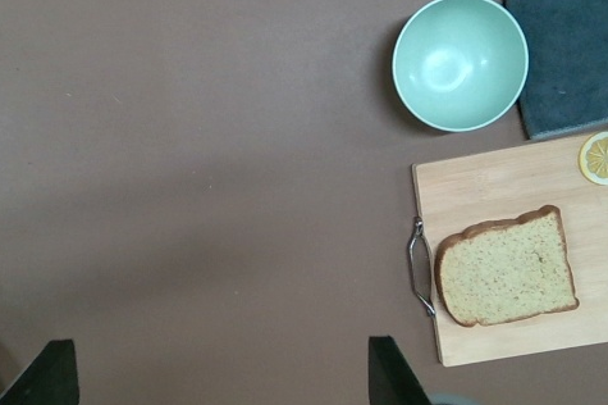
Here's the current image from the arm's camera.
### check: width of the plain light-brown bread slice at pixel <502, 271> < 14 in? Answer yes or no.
Yes.

